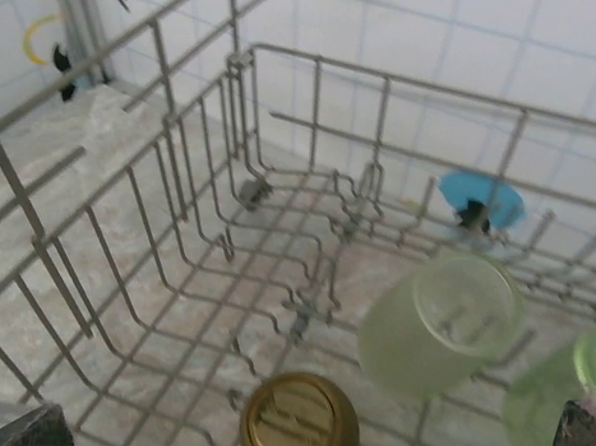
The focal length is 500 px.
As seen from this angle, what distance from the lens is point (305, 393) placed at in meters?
0.276

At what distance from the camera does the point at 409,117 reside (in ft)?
1.654

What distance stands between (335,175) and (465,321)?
306mm

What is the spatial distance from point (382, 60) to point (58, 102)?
19.36 inches

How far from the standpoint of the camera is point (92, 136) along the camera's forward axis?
2.030 feet

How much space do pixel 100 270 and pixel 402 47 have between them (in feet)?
1.146

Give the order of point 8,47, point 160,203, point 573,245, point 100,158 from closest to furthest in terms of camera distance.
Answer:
point 573,245 < point 160,203 < point 100,158 < point 8,47

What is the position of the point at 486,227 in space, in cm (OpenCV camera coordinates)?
(19.8, 0.5, 52.2)

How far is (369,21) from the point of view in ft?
1.539

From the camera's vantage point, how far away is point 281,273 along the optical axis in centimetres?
46.9

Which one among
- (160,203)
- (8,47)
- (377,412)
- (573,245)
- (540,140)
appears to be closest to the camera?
(377,412)

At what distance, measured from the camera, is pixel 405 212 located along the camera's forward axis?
0.533 metres

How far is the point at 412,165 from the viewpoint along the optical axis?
1.750 ft

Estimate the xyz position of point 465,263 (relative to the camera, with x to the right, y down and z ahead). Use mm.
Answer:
(92, 22, 273)

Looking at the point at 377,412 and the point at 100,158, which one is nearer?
the point at 377,412

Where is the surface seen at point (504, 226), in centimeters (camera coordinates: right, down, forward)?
(21.1, 0.3, 50.8)

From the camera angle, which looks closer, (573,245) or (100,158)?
(573,245)

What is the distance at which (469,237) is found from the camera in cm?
52.5

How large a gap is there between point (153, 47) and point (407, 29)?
36.2 cm

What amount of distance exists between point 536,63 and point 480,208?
158 millimetres

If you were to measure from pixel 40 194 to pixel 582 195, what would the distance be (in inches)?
21.40

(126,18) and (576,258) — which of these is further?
(126,18)

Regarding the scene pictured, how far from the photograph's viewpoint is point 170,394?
0.379 m
